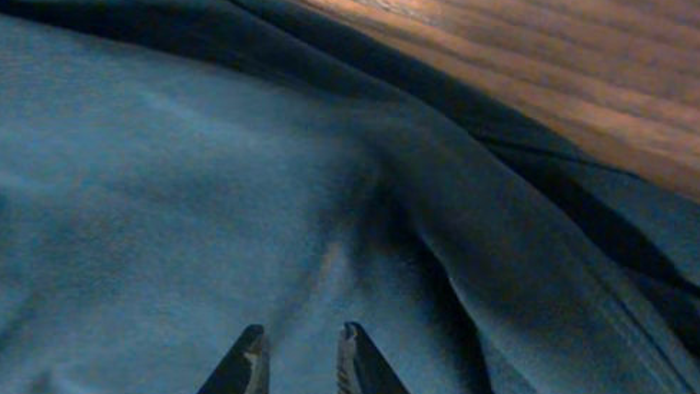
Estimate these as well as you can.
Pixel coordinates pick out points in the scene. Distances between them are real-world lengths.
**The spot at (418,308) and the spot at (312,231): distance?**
around 0.039 m

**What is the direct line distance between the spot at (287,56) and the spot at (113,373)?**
around 0.124 m

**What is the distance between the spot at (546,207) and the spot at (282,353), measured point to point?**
around 0.091 m

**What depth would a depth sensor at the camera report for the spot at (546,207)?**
around 0.137 m

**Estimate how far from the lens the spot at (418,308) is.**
around 0.141 m

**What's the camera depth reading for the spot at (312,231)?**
around 0.142 m

